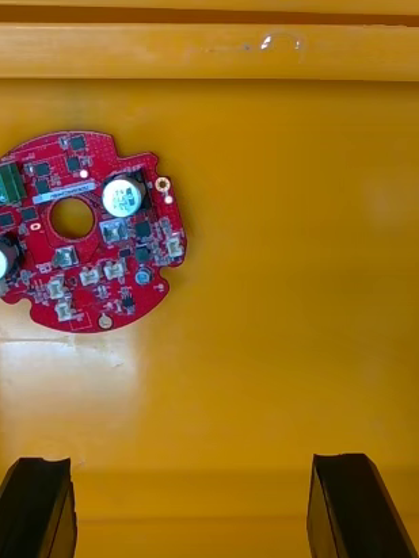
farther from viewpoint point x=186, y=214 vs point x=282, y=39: point x=186, y=214
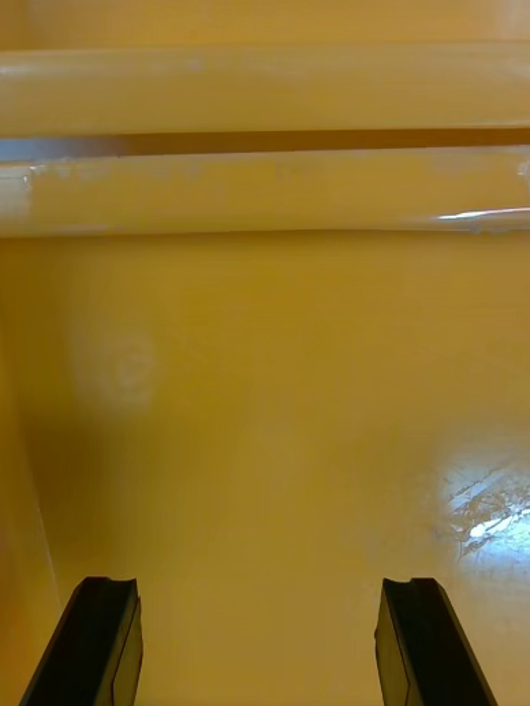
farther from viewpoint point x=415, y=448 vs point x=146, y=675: point x=146, y=675
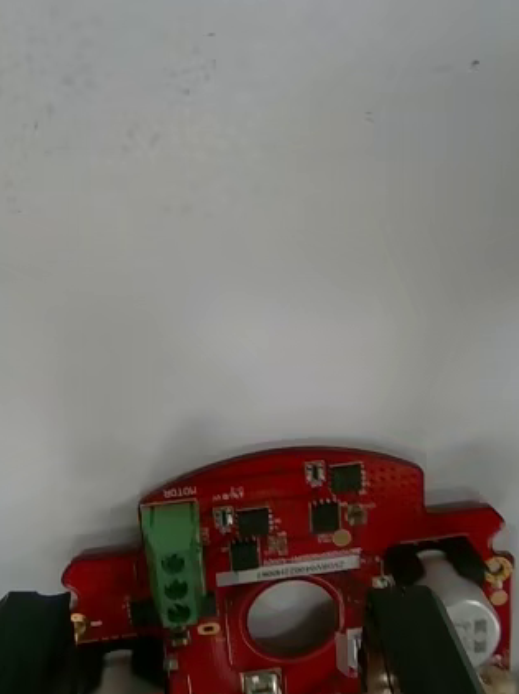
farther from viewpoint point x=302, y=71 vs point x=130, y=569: point x=130, y=569
